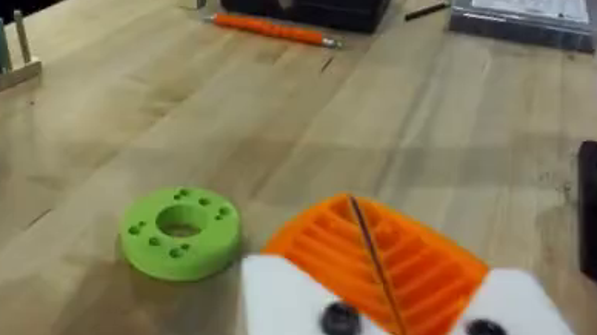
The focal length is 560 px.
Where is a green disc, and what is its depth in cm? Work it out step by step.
Location: (180, 223)
Edge pixels: (120, 234), (239, 234)
Apparent span = 239 - 120 = 119 px
Real span ~ 8.5 cm
Depth = focal length * real span / apparent span = 560 * 8.5 / 119 = 40.0 cm
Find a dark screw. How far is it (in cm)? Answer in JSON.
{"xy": [340, 317], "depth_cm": 11.5}
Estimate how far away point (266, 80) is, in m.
0.65
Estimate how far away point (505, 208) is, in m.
0.47
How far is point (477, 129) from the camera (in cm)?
57.0
